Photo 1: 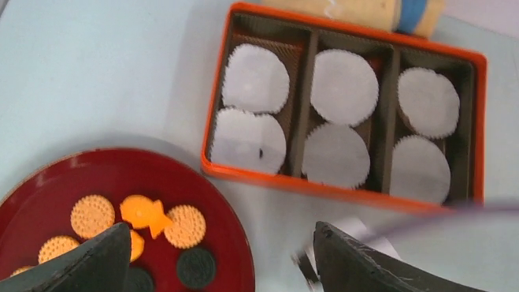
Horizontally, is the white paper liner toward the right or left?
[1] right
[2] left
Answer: 1
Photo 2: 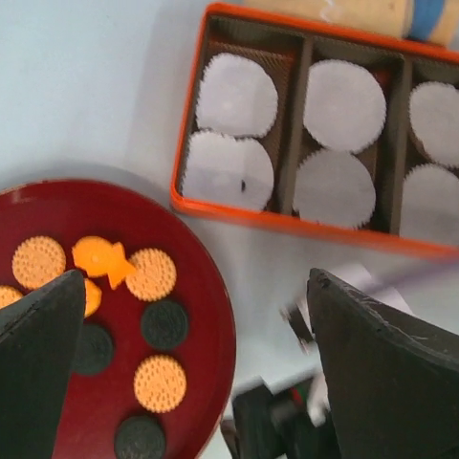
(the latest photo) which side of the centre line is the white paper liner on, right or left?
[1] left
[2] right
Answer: 2
